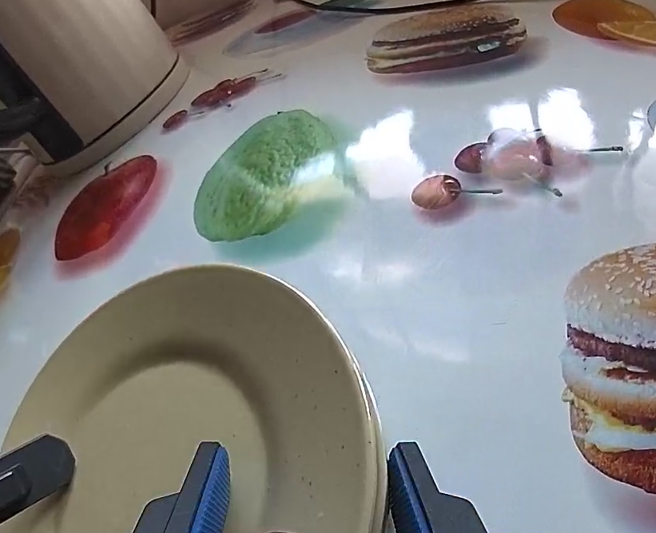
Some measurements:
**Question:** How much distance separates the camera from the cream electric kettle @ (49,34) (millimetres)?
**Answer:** 261 millimetres

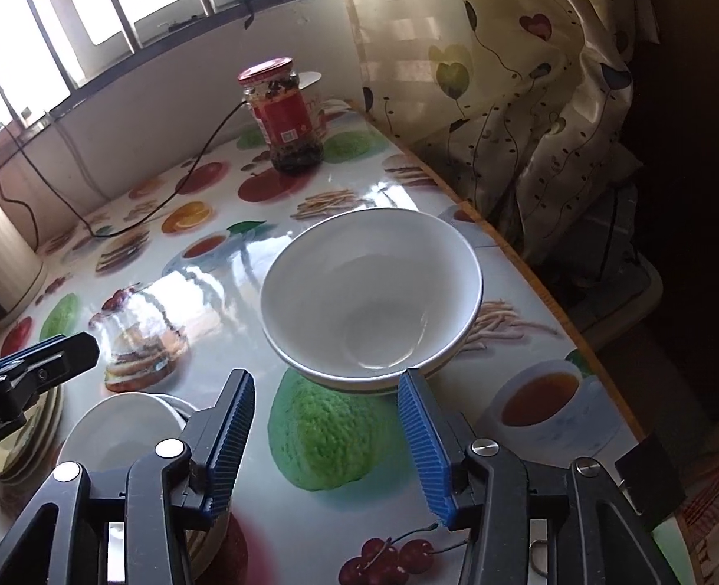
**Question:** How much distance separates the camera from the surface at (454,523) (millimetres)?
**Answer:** 66 millimetres

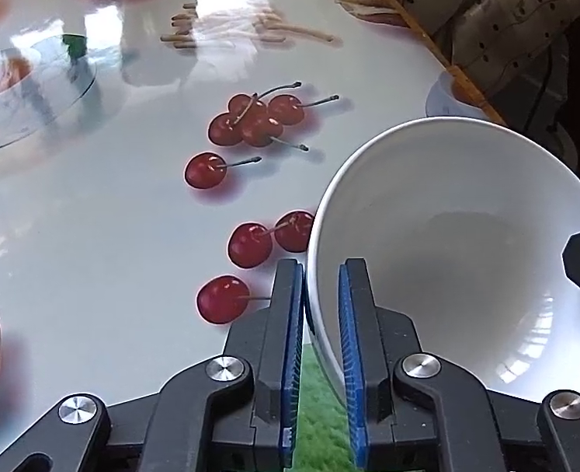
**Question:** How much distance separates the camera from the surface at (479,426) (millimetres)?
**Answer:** 67 millimetres

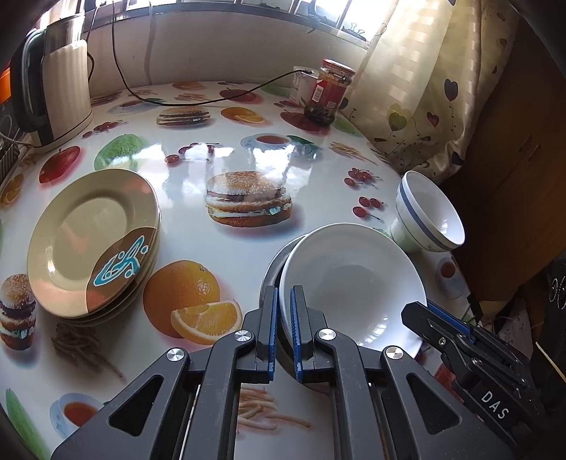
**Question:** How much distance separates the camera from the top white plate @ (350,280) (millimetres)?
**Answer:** 157 millimetres

